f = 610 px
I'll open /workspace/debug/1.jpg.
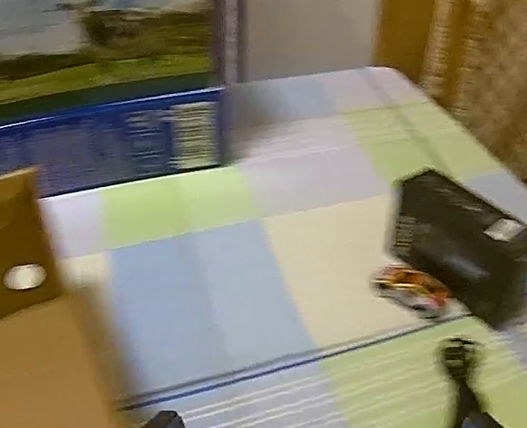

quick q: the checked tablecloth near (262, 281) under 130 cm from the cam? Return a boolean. true
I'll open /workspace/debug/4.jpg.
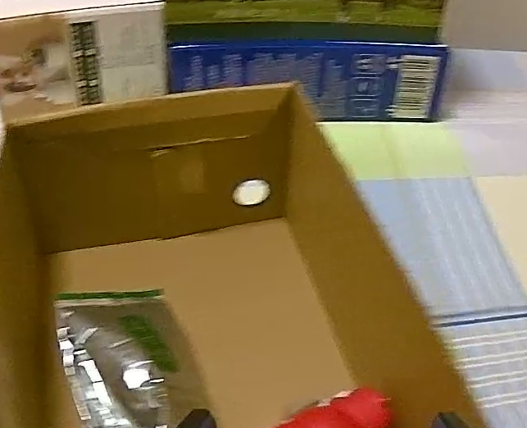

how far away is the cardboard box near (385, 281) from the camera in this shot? about 31.6 cm
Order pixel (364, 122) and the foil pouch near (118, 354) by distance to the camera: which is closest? the foil pouch near (118, 354)
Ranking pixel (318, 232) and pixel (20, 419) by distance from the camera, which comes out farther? pixel (318, 232)
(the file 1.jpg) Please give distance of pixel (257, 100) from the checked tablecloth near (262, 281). about 32.8 cm
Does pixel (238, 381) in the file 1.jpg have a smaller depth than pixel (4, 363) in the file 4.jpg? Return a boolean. false
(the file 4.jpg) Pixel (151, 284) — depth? about 45.9 cm
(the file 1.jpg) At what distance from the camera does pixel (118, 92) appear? about 57.5 cm
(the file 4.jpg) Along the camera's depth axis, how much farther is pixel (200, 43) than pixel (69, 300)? about 17.8 cm
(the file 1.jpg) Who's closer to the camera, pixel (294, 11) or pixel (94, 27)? pixel (94, 27)
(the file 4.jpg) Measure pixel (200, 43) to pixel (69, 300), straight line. about 29.1 cm
